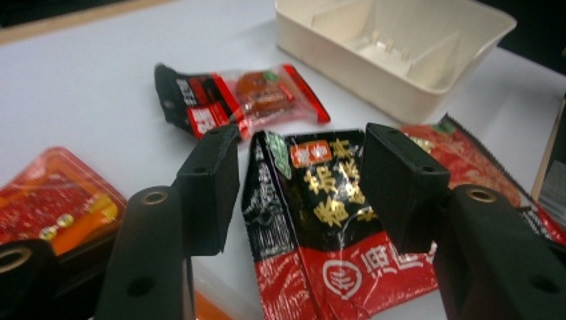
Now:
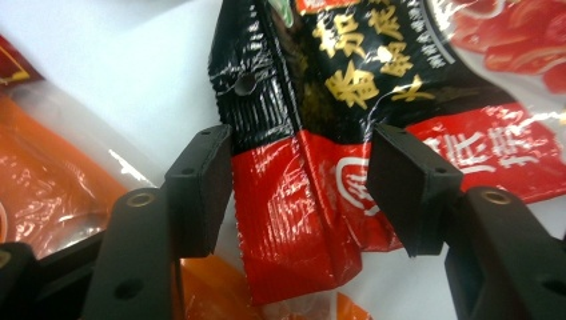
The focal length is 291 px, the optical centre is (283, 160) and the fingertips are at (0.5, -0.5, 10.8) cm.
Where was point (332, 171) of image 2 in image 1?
[320, 272]
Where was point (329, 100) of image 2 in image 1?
[316, 222]
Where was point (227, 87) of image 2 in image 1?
[253, 218]
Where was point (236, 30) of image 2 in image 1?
[257, 183]
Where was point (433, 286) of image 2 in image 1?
out of view
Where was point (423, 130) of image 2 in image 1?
[376, 240]
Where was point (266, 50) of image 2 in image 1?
[274, 194]
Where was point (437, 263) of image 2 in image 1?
out of view
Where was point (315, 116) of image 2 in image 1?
[307, 234]
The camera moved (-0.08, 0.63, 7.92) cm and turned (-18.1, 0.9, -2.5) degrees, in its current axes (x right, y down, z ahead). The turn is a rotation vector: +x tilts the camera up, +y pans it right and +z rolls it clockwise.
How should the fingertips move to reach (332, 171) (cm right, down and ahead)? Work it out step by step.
In image 1: (320, 272)
Lens distortion: small
Without the rotation = (320, 272) rotated by (18.1, -0.9, 2.5) degrees = (310, 176)
Shift in x = 310 − 332 = -22 px
Pixels from centre = 310 − 283 = 27 px
Depth = (focal length × move right − pixels from centre × move ahead) ÷ shift = (291 × (-0.08) − 27 × 7.92) ÷ (-22) = (-23.28 − 213.84) ÷ (-22) = -237.12 ÷ (-22) = 10.8 cm
Right of the camera = (x − centre x) × depth ÷ focal length = (332 − 283) × 10.8 ÷ 291 = 1.8 cm
Down from the camera = (y − centre y) × depth ÷ focal length = (171 − 160) × 10.8 ÷ 291 = 0.4 cm
From the fingertips = (right, down, depth) − fingertips = (1.8, 0.4, 10.8) − (0.5, -0.5, 10.8) = (1.3, 0.9, 0.0) cm
Between the fingers? yes
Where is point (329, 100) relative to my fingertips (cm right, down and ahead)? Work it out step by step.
In image 1: (316, 222)
Lens distortion: small
Without the rotation = (316, 222) rotated by (18.1, -0.9, 2.5) degrees = (310, 130)
Shift in y = 130 − 100 = 30 px
Pixels from centre = 130 − 160 = -30 px
Depth = (focal length × move down − pixels from centre × move ahead) ÷ shift = (291 × 0.63 − (-30) × 7.92) ÷ 30 = (183.33 − (-237.6)) ÷ 30 = 420.93 ÷ 30 = 14.0 cm
Right of the camera = (x − centre x) × depth ÷ focal length = (329 − 283) × 14.0 ÷ 291 = 2.2 cm
Down from the camera = (y − centre y) × depth ÷ focal length = (100 − 160) × 14.0 ÷ 291 = -2.9 cm
From the fingertips = (right, down, depth) − fingertips = (2.2, -2.9, 14.0) − (0.5, -0.5, 10.8) = (1.7, -2.4, 3.2) cm
Between the fingers? no
